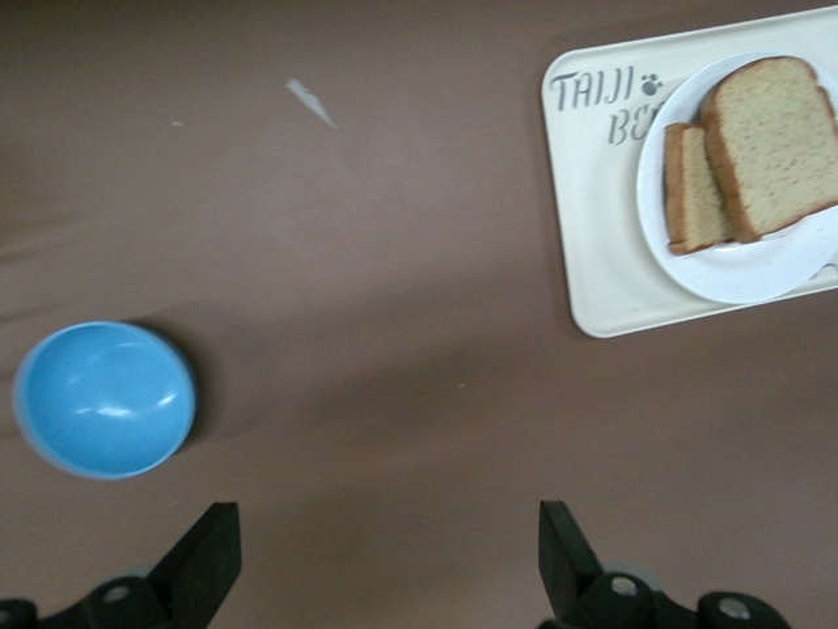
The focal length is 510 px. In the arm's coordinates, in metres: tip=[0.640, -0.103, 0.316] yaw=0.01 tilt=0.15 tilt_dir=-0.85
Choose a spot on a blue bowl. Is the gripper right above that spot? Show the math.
Blue bowl: pixel (102, 387)
Where the gripper would land: (379, 320)
Offset right in the picture ~ -0.248 m
Offset up in the picture ~ -0.047 m
Picture right, in the arm's axes = (cos(yaw), sin(yaw)) = (cos(0.01), sin(0.01)) = (1.000, 0.010)
Picture up, in the arm's axes = (-sin(yaw), cos(yaw)) = (-0.010, 1.000)
Move = offset right * picture right + offset up * picture up = -0.248 * (1.000, 0.010) + (-0.047) * (-0.010, 1.000) = (-0.248, -0.049) m
Goal = tip + move = (0.640, -0.103) + (-0.248, -0.049) = (0.392, -0.152) m
Distance to move = sqrt((-0.248)**2 + (-0.049)**2) = 0.253 m
Lined up (within 0.02 m)? 0.253 >= 0.02, so no
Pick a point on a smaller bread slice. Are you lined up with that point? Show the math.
Smaller bread slice: pixel (697, 222)
Where the gripper would land: (379, 320)
Offset right in the picture ~ 0.290 m
Offset up in the picture ~ 0.085 m
Picture right, in the arm's axes = (cos(yaw), sin(yaw)) = (cos(0.01), sin(0.01)) = (1.000, 0.010)
Picture up, in the arm's axes = (-sin(yaw), cos(yaw)) = (-0.010, 1.000)
Move = offset right * picture right + offset up * picture up = 0.290 * (1.000, 0.010) + 0.085 * (-0.010, 1.000) = (0.289, 0.088) m
Goal = tip + move = (0.640, -0.103) + (0.289, 0.088) = (0.929, -0.015) m
Distance to move = sqrt(0.289**2 + 0.088**2) = 0.302 m
Lined up (within 0.02 m)? 0.302 >= 0.02, so no
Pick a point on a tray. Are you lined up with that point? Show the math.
Tray: pixel (604, 92)
Where the gripper would land: (379, 320)
Offset right in the picture ~ 0.214 m
Offset up in the picture ~ 0.204 m
Picture right, in the arm's axes = (cos(yaw), sin(yaw)) = (cos(0.01), sin(0.01)) = (1.000, 0.010)
Picture up, in the arm's axes = (-sin(yaw), cos(yaw)) = (-0.010, 1.000)
Move = offset right * picture right + offset up * picture up = 0.214 * (1.000, 0.010) + 0.204 * (-0.010, 1.000) = (0.212, 0.206) m
Goal = tip + move = (0.640, -0.103) + (0.212, 0.206) = (0.852, 0.103) m
Distance to move = sqrt(0.212**2 + 0.206**2) = 0.296 m
Lined up (within 0.02 m)? 0.296 >= 0.02, so no
